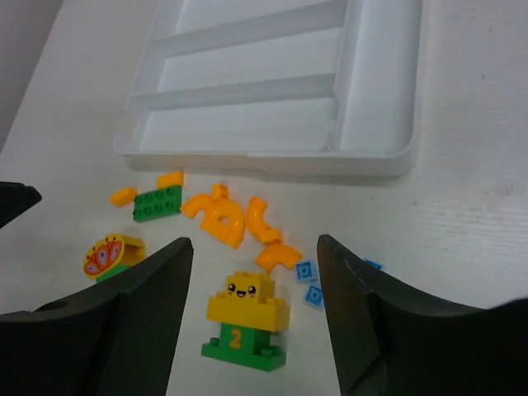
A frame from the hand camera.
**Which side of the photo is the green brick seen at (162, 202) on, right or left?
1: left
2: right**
1

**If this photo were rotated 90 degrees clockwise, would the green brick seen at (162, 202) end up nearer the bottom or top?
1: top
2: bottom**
1

